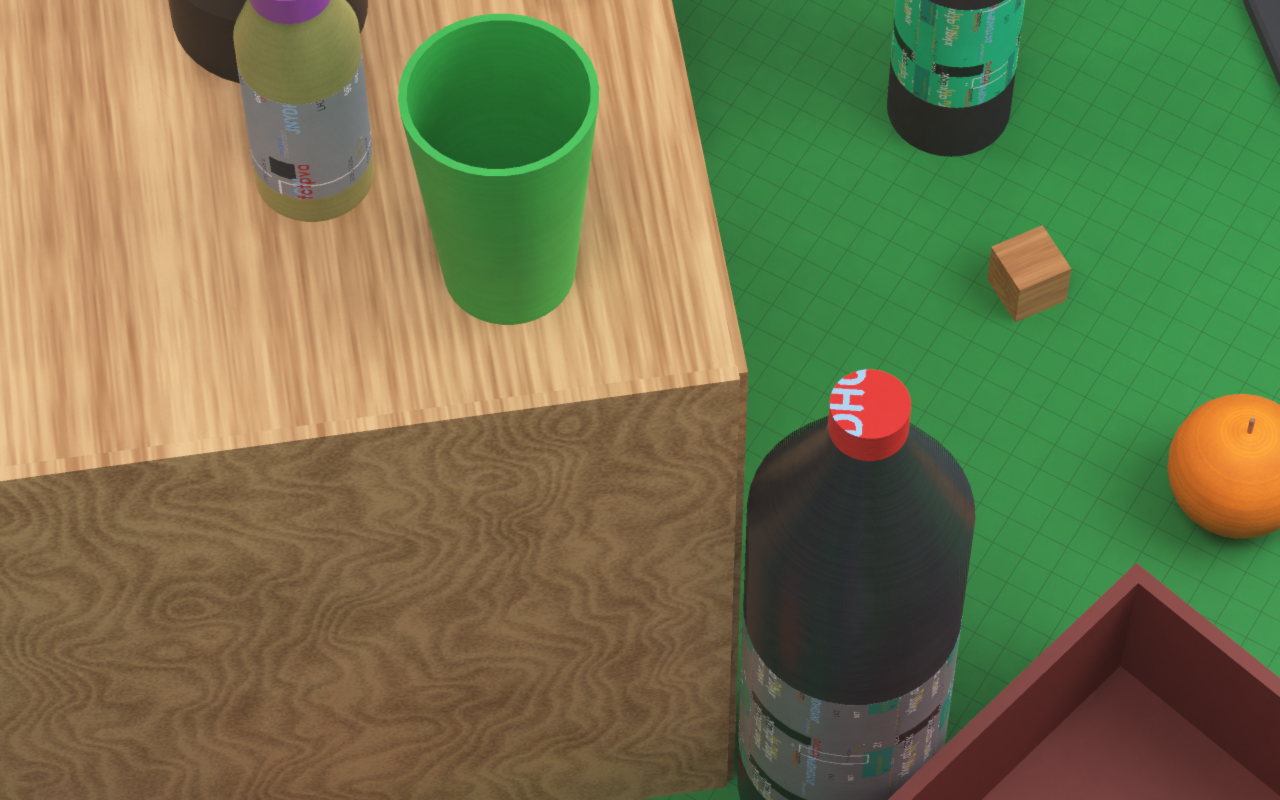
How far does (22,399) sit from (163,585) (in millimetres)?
103

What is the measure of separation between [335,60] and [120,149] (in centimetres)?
12.9

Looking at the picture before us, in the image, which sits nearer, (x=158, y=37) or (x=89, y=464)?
(x=89, y=464)

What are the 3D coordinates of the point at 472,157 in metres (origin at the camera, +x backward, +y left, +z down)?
(-1.413, 0.061, -0.088)

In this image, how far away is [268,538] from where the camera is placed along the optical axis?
1.453 m

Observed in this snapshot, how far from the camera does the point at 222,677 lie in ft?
5.047

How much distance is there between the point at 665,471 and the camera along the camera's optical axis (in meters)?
1.457

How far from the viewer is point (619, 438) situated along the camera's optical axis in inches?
56.37

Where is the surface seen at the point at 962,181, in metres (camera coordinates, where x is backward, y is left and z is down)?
(-1.863, -0.154, -0.105)

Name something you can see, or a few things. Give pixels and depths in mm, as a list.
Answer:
- cup [502,121]: 1402 mm

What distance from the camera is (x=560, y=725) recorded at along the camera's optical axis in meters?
1.620

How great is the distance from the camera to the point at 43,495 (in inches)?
55.19

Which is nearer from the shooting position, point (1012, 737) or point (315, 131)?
point (315, 131)

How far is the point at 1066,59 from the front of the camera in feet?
6.235

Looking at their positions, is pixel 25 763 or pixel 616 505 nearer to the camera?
pixel 616 505

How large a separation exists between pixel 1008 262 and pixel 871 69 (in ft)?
0.480

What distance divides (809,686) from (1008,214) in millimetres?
390

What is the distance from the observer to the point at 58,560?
1442mm
